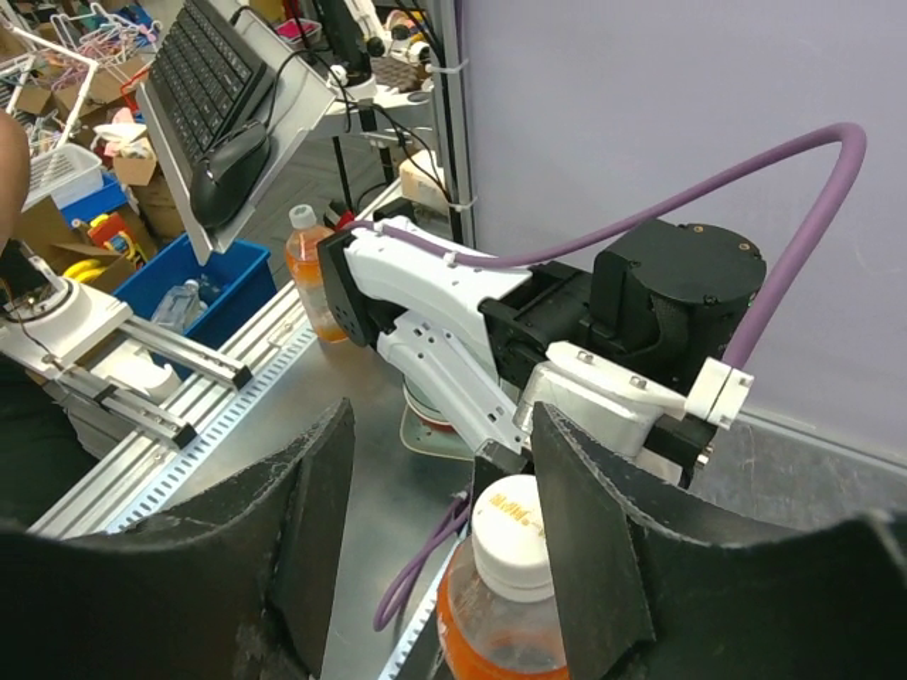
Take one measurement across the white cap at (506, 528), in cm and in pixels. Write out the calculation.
Real span ≈ 3.3 cm
Edges: (499, 480), (518, 601)
Apparent span = √((518 - 499)² + (601 - 480)²) = 122 px
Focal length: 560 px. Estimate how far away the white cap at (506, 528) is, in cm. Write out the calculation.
Distance = focal length × real span / apparent span = 560 × 3.3 / 122 = 15.1 cm
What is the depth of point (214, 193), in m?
0.481
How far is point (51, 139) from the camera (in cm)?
254.2
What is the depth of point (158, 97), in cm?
67.6
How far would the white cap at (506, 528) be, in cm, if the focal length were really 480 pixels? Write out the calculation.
Distance = focal length × real span / apparent span = 480 × 3.3 / 122 = 13.0 cm
